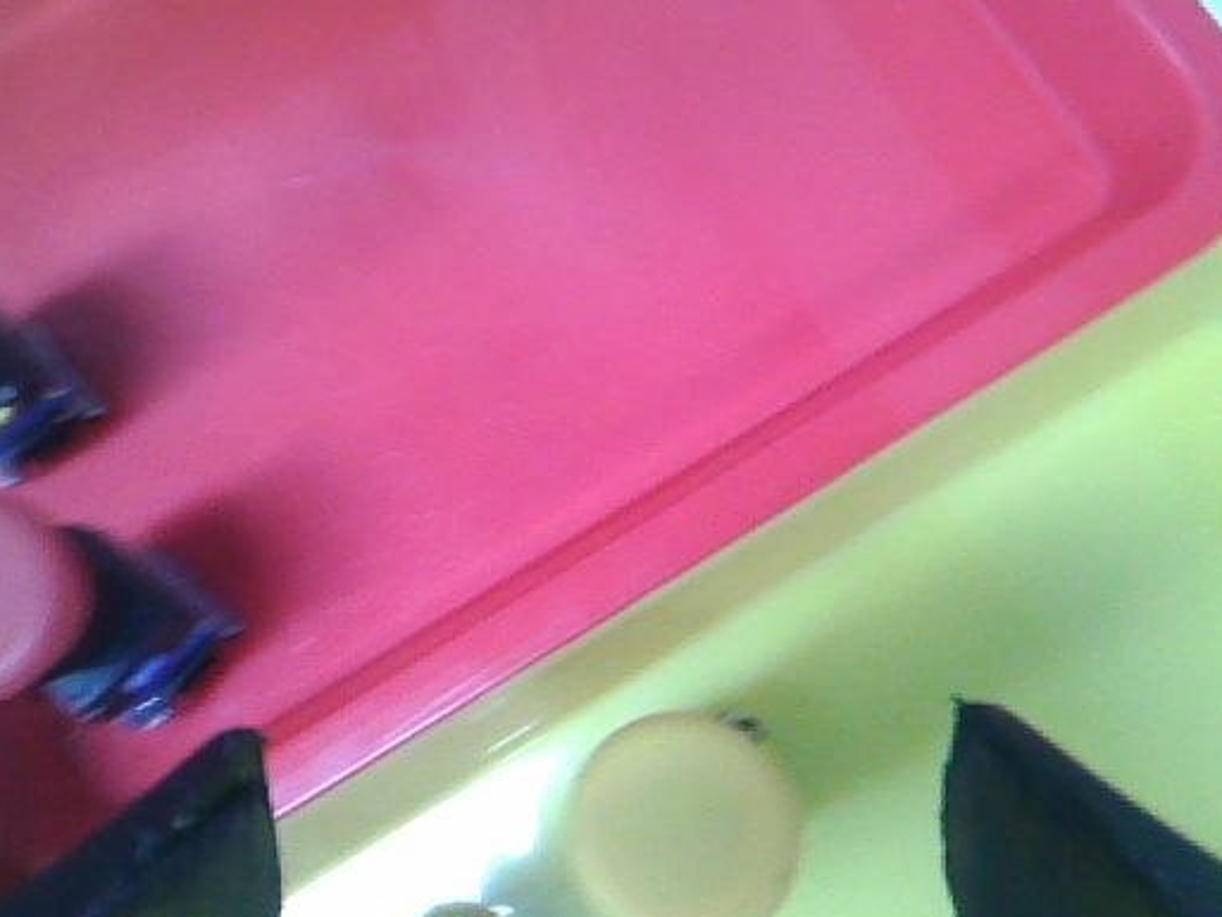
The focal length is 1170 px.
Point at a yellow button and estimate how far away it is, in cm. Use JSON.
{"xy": [687, 806], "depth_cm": 18.8}
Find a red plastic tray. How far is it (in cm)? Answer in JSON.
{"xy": [479, 275], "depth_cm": 28.8}
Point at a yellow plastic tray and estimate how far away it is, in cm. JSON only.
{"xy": [1115, 551], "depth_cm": 26.1}
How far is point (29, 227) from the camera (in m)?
0.299
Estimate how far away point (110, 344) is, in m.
0.291
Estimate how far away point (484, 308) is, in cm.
28.6
